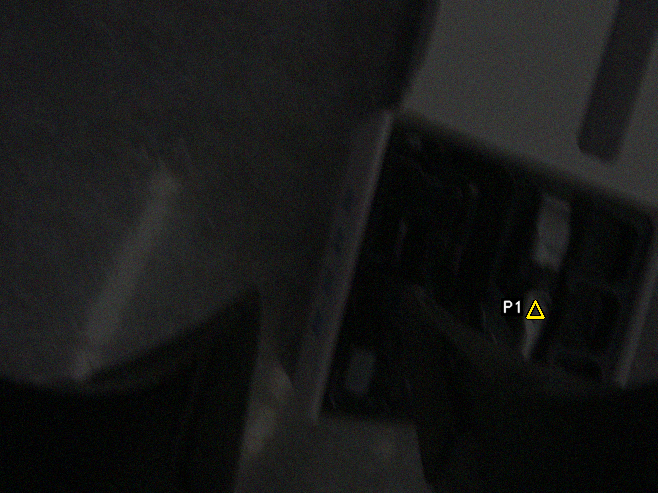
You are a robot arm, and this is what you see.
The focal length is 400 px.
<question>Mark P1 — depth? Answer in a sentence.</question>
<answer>The camera is separated from mark P1 by 31.6 centimetres.</answer>
